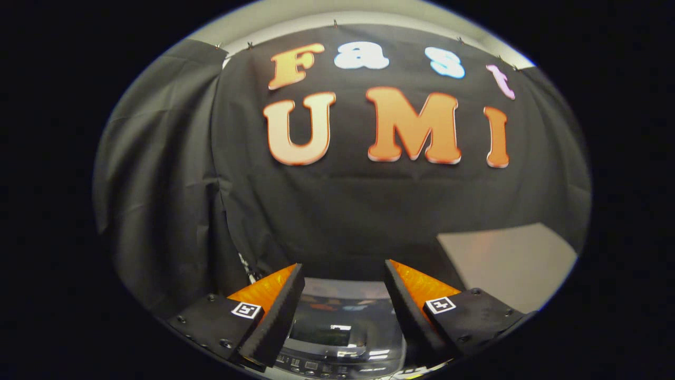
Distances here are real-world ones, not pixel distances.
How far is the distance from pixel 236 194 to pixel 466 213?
3.563 ft

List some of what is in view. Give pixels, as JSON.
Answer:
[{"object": "washing machine", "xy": [337, 328]}]

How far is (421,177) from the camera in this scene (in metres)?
0.618

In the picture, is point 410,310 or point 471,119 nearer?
point 410,310

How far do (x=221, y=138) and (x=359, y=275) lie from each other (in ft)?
3.504

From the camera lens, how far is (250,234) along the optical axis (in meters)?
0.827

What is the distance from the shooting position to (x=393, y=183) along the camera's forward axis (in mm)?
645

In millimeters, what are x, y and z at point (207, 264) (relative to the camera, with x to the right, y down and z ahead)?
(-674, 385, 601)

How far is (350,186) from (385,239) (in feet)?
1.000

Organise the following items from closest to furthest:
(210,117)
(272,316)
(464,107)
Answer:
(272,316), (464,107), (210,117)

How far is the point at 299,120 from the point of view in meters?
0.640

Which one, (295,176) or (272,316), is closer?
(272,316)

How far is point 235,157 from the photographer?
72.5 centimetres

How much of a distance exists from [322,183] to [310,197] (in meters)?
0.089

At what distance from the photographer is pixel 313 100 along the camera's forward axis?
0.600 metres

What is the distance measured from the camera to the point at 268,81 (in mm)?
614

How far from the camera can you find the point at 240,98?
0.651 meters

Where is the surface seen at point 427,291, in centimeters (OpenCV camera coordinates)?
(5.6, 7.1, 8.6)
